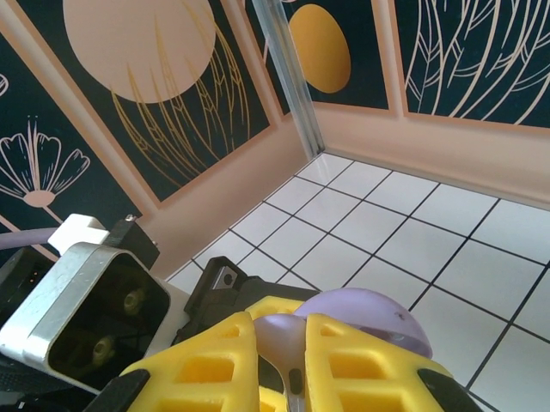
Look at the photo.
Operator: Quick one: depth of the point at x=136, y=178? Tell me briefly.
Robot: The camera is 65.1 cm from the point at x=136, y=178.
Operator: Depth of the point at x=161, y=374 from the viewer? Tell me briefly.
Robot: About 6.3 cm.
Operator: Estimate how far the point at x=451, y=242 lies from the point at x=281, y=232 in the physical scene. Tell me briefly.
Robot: I'd say 29.8 cm.
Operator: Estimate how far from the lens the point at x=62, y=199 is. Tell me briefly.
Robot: It's roughly 58.6 cm from the lens.
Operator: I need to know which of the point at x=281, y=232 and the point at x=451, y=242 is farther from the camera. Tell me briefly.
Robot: The point at x=281, y=232 is deeper.
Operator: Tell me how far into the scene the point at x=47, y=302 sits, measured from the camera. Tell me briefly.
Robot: The point at x=47, y=302 sits about 10.4 cm away.
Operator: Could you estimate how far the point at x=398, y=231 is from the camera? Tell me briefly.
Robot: Somewhere near 56.3 cm.
